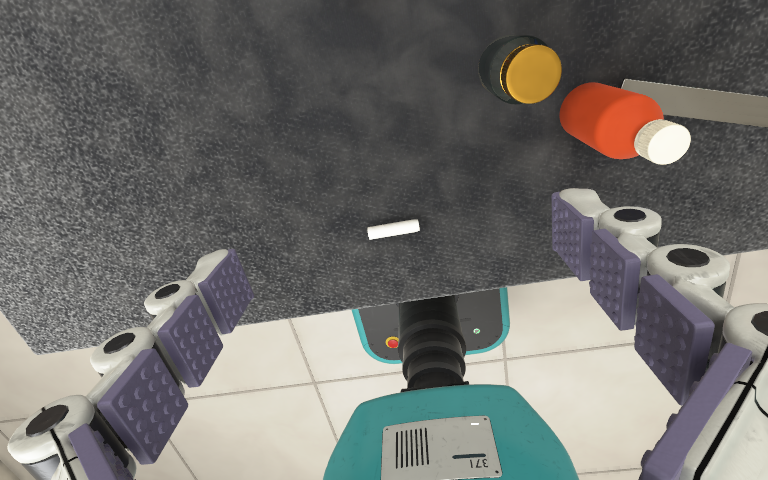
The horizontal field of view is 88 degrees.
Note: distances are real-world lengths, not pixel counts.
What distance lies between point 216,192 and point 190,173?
0.036 m

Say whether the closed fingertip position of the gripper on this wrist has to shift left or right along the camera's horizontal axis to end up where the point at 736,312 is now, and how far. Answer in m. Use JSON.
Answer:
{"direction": "right", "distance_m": 0.062}

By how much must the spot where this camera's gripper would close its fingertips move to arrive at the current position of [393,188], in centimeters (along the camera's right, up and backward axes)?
(0.9, 6.5, -32.8)

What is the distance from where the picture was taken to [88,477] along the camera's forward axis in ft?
0.234

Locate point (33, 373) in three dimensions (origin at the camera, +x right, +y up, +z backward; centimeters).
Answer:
(-152.4, -58.0, -173.1)

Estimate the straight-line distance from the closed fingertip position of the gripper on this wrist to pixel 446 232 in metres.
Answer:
0.361

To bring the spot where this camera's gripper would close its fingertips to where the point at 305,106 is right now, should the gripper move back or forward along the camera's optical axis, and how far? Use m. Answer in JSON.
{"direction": "forward", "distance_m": 0.287}

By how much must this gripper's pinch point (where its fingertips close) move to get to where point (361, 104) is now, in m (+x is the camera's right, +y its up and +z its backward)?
(-0.027, 0.150, -0.284)

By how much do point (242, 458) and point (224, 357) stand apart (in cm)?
66.5

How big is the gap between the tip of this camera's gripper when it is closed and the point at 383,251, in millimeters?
369

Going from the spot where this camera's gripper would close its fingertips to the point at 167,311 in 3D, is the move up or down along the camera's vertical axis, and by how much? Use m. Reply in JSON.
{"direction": "down", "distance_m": 0.018}

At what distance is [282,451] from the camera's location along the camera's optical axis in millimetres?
1922

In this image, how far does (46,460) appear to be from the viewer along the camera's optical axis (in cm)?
8.1

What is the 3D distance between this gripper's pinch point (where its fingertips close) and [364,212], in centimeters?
34.7

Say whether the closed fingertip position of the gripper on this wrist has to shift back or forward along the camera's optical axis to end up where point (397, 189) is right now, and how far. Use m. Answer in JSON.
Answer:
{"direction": "forward", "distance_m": 0.328}

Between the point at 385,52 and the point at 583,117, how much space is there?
0.670 ft

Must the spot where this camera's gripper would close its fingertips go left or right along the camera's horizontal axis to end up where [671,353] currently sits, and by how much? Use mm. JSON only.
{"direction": "right", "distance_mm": 56}

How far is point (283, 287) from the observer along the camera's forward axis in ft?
1.804

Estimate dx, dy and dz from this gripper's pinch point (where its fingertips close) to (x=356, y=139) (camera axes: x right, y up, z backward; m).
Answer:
(-0.034, 0.117, -0.302)

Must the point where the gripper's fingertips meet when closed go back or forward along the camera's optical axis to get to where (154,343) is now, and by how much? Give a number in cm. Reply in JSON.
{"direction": "back", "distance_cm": 3.9}
